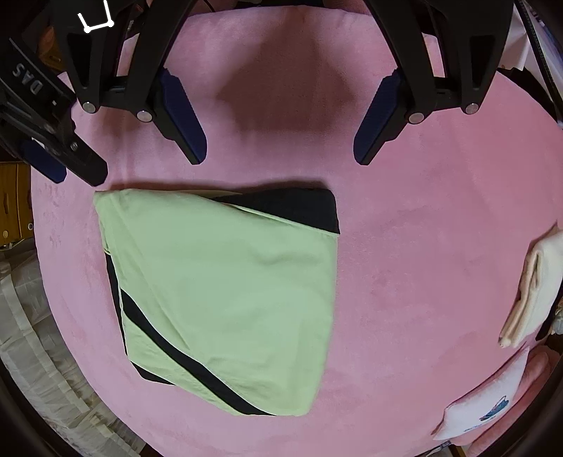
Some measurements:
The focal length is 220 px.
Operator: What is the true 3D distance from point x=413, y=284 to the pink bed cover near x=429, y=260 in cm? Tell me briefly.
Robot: It comes to 3.6 centimetres.
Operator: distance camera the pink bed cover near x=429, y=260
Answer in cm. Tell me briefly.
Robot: That's 22.0 centimetres.
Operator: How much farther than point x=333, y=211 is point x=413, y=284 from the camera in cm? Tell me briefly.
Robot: It's 3.1 centimetres farther away.
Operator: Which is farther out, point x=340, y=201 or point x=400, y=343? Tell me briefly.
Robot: It's point x=400, y=343.
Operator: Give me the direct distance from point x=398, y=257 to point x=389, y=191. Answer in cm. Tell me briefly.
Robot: Somewhere around 7.7 centimetres.
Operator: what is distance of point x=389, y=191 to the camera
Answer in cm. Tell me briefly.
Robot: 20.7 centimetres, roughly.
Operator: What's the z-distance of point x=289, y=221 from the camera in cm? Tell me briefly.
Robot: Point x=289, y=221 sits about 19.1 centimetres away.
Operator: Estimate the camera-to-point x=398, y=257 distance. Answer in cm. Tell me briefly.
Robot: About 21.9 centimetres from the camera.
